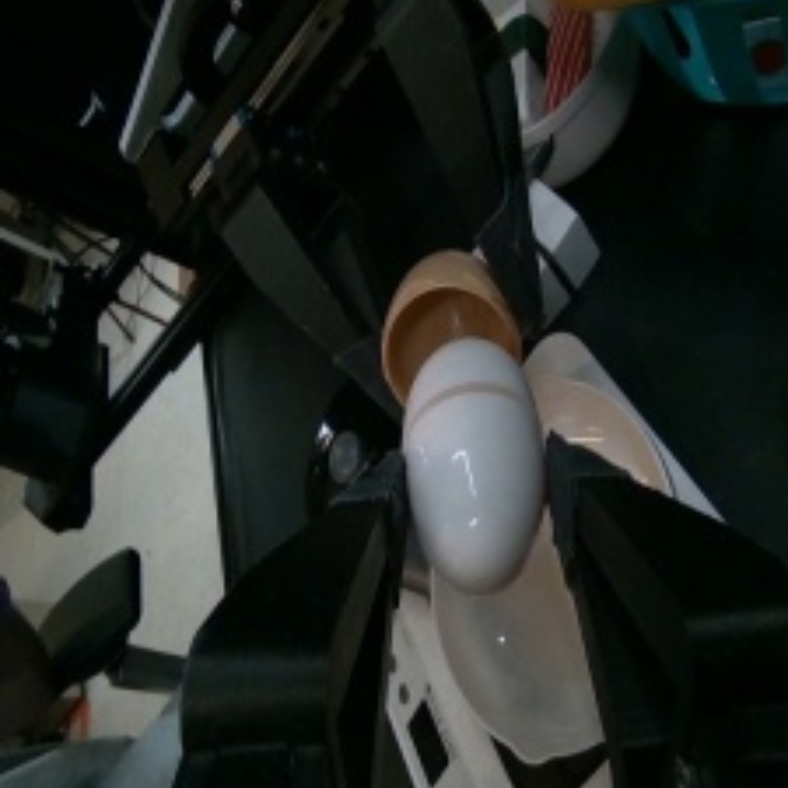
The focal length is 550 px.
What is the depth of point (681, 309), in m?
0.272
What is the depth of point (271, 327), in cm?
46.2
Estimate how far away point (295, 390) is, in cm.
42.2
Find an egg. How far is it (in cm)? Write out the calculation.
Pixel: (471, 432)
Edges: (408, 465), (541, 465)
Span in the image = 541 - 408 = 133 px
True span: about 3.2 cm
Depth = focal length * true span / span in the image = 550 * 3.2 / 133 = 13.2 cm
